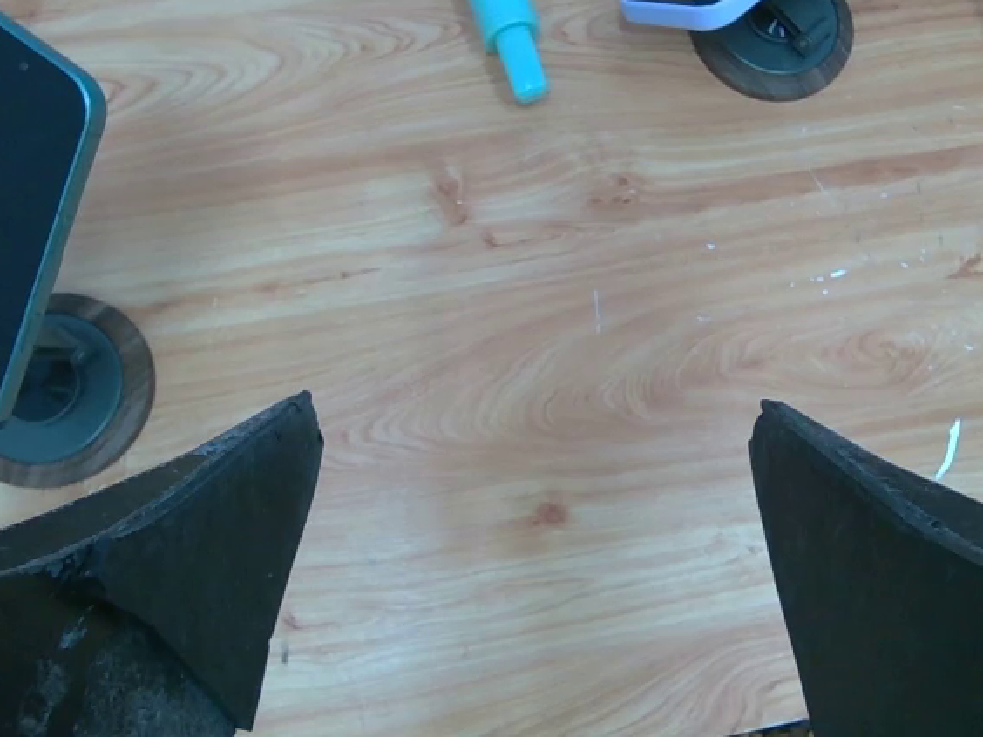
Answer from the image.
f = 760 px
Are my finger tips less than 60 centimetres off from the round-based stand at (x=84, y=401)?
Yes
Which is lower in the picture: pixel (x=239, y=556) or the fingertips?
Pixel (x=239, y=556)
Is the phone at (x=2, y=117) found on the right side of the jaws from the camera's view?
No
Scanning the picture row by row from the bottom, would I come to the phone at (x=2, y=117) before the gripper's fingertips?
No
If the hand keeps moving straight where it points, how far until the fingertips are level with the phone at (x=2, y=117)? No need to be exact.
Around 0.12 metres
